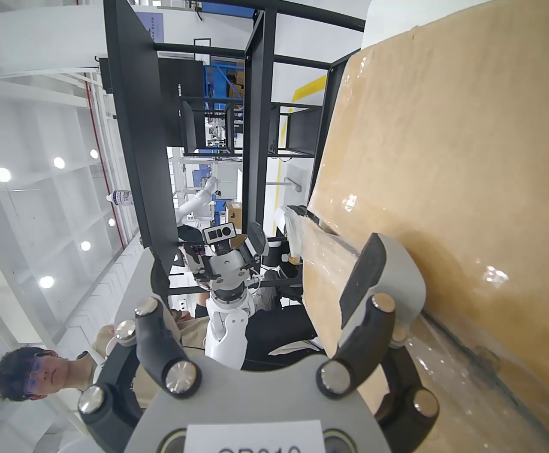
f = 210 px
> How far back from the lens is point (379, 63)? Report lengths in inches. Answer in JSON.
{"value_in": 4.3}
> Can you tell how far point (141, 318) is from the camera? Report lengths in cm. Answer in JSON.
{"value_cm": 7.2}
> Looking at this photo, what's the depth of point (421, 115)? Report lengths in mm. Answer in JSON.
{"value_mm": 88}
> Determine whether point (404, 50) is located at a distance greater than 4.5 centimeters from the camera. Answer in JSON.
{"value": true}
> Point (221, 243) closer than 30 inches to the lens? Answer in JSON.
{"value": true}
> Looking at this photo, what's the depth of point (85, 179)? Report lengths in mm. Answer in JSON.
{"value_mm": 4215}
